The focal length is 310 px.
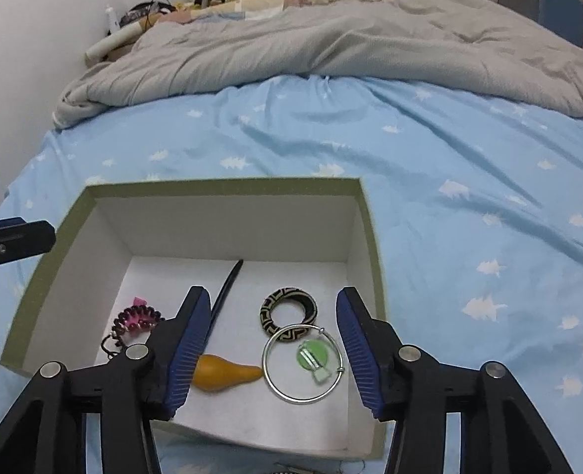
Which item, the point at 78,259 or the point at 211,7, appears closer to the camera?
the point at 78,259

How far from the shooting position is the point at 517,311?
0.228 metres

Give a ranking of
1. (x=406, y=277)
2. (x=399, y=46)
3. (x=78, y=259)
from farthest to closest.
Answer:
(x=399, y=46)
(x=406, y=277)
(x=78, y=259)

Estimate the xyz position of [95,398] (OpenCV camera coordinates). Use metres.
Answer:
(-0.050, 0.044, 0.060)

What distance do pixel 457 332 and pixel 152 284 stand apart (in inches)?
11.45

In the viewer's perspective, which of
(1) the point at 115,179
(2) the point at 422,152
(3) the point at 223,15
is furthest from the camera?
(3) the point at 223,15

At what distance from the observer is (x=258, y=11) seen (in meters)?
1.000

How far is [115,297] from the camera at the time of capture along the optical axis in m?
0.271

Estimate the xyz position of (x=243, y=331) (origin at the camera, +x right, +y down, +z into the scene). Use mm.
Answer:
(-40, 82, 253)

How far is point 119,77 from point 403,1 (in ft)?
3.340

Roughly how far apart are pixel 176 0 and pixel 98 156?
142.3 cm

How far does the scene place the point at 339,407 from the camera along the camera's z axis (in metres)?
0.207

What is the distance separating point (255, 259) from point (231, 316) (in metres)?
0.060

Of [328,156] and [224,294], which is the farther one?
[328,156]

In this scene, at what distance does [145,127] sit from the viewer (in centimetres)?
49.7

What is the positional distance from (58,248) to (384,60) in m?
0.587

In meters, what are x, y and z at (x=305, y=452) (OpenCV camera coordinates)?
(0.013, 0.153, 0.177)

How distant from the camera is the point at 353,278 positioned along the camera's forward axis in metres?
0.244

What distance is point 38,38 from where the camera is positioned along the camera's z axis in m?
0.712

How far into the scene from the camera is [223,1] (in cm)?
112.5

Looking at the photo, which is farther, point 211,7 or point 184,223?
point 211,7

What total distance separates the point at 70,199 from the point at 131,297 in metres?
0.242

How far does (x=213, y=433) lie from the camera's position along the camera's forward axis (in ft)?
0.645
